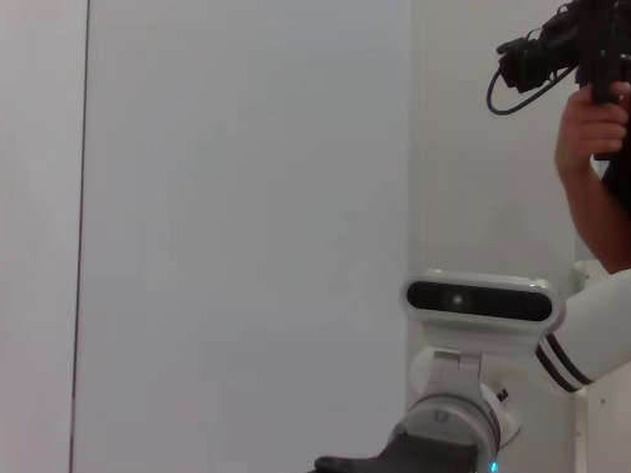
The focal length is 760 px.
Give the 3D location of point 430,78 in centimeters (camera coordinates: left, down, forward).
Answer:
(-24.0, -32.9, 160.3)

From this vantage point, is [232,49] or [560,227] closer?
[232,49]

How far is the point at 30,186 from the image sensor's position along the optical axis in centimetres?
76.7

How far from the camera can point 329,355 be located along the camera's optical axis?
849 millimetres

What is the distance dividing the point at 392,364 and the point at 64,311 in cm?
36.4

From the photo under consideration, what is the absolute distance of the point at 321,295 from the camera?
85.2 centimetres

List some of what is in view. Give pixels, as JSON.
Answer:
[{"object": "person", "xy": [621, 154]}]

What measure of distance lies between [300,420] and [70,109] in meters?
0.428

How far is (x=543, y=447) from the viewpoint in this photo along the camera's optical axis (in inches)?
61.86

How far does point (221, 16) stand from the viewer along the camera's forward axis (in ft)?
2.854

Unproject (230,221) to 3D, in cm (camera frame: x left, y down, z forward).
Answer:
(9.6, -1.7, 86.0)

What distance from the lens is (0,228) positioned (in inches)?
28.37

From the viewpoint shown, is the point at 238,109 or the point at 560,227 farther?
the point at 560,227

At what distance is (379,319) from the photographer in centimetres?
84.9

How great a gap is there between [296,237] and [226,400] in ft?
0.653

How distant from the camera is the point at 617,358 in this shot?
0.589 metres

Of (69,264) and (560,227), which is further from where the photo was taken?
(560,227)

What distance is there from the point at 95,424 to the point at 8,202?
0.913 feet
